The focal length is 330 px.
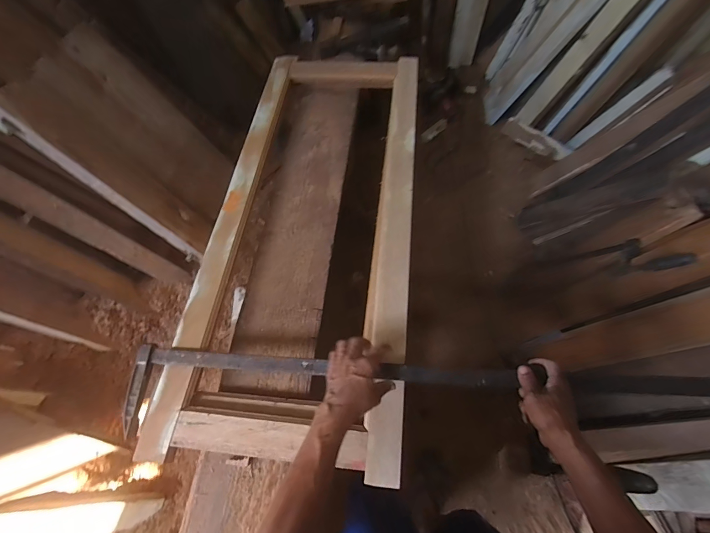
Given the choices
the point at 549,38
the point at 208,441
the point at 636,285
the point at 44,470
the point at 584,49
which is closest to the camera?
the point at 208,441

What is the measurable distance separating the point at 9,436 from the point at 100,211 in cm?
66.2

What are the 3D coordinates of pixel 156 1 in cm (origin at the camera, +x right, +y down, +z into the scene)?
(-81.7, -109.4, 137.2)

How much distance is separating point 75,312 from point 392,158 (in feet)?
3.57

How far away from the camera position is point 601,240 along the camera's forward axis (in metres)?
1.21

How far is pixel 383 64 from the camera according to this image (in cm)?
105.7

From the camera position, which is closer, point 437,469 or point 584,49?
point 437,469

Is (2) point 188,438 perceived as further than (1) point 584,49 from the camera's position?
No

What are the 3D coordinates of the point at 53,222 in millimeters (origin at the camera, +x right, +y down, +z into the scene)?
(-869, -127, 959)

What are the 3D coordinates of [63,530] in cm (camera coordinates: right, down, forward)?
(-80.0, 72.4, 91.4)

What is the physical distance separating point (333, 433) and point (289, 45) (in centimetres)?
239.5

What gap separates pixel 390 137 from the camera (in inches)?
36.16

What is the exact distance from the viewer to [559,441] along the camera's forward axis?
47.6 centimetres

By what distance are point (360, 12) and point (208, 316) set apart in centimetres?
122.2

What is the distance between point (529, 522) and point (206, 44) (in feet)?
7.61

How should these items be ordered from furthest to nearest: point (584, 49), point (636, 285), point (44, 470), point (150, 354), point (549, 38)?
point (549, 38) → point (584, 49) → point (636, 285) → point (44, 470) → point (150, 354)

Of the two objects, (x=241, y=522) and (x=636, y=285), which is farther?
(x=636, y=285)

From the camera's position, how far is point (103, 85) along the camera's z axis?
1.04 meters

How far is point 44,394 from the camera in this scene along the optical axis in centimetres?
98.1

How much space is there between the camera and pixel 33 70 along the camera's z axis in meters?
0.90

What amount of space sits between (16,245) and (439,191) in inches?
69.57

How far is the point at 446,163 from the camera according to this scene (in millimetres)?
1854

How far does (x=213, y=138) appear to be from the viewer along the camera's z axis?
53.94 inches
